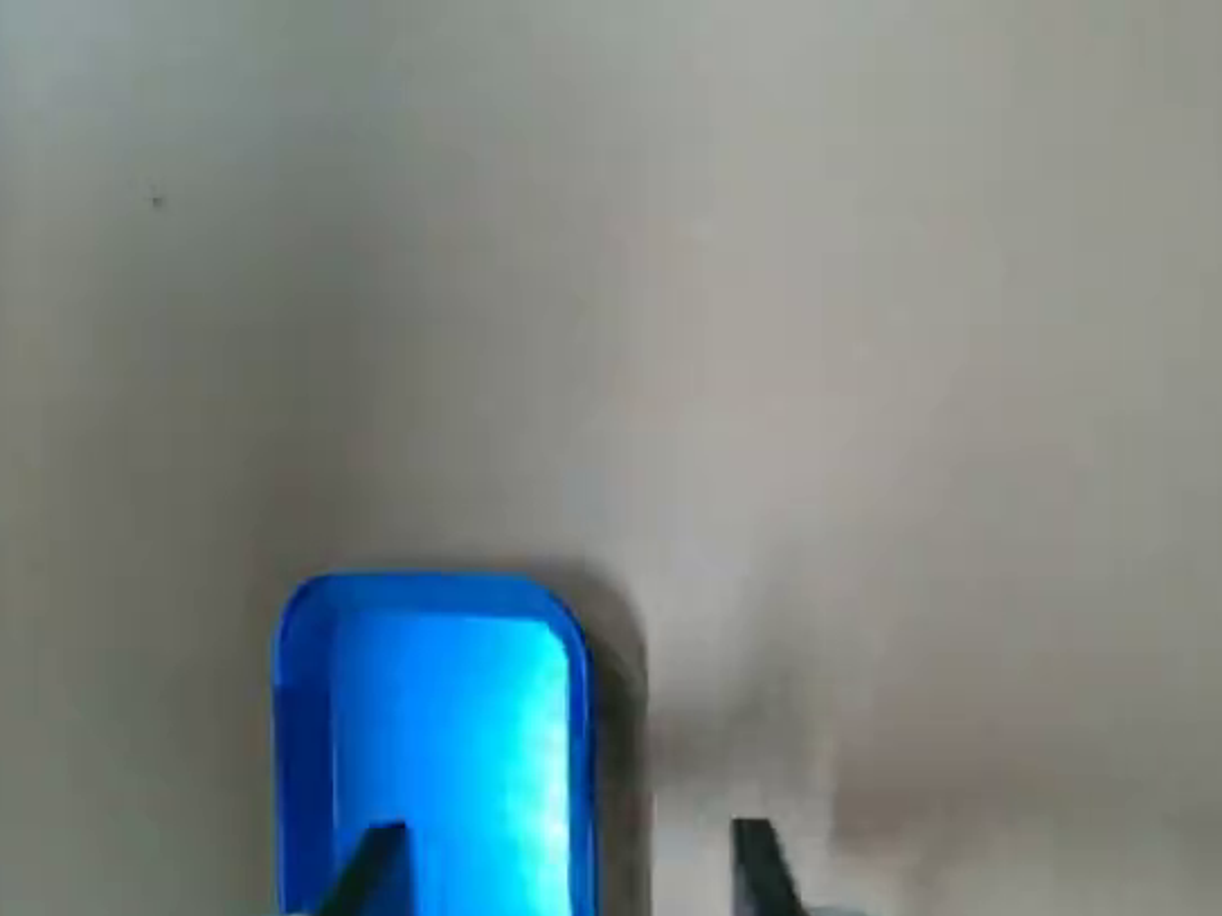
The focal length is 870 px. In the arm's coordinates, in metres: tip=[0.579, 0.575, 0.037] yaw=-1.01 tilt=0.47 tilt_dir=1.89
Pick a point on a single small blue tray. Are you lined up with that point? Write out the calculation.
Single small blue tray: pixel (442, 766)
Going straight down, the gripper lands at: (662, 793)
Error right in the image ≈ -0.057 m
Error up in the image ≈ 0.000 m
Image right, in the arm's axes = (cos(yaw), sin(yaw)) = (cos(-1.01), sin(-1.01)) = (0.532, -0.847)
Image up, in the arm's axes = (-sin(yaw), cos(yaw)) = (0.847, 0.532)
Move = error right * image right + error up * image up = -0.057 * (0.532, -0.847) + 0.000 * (0.847, 0.532) = (-0.030, 0.048) m
Target = tip + move = (0.579, 0.575) + (-0.030, 0.048) = (0.549, 0.623) m
Distance to move = sqrt((-0.030)^2 + 0.048^2) = 0.057 m
Lined up (within 0.02 m)? 0.057 >= 0.02, so no
